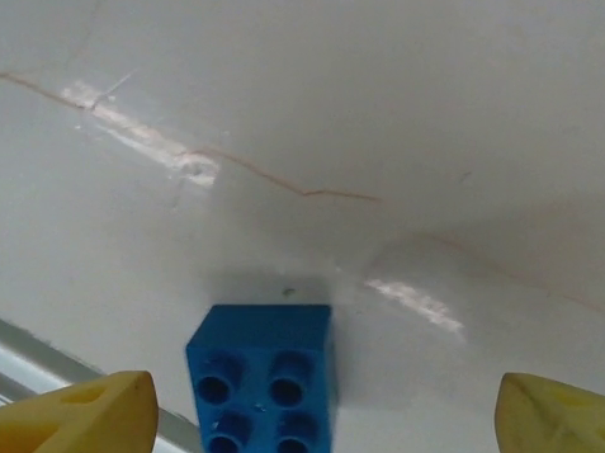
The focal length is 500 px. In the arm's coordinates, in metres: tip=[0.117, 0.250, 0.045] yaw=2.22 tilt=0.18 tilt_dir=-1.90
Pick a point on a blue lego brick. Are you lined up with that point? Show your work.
Blue lego brick: at (260, 358)
Spot straight below the gripper: (337, 336)
Offset right in the picture ≈ -0.017 m
Offset up in the picture ≈ -0.003 m
Picture right, in the arm's axes = (cos(yaw), sin(yaw)) = (cos(2.22), sin(2.22)) = (-0.605, 0.797)
Picture up, in the arm's axes = (-sin(yaw), cos(yaw)) = (-0.797, -0.605)
Move = offset right × picture right + offset up × picture up = -0.017 × (-0.605, 0.797) + (-0.003) × (-0.797, -0.605) = (0.013, -0.012) m
Target = tip + move = (0.117, 0.250) + (0.013, -0.012) = (0.130, 0.238) m
Length of the move = √(0.013² + (-0.012)²) = 0.018 m
Lined up (within 0.02 m)? 0.018 < 0.02, so yes
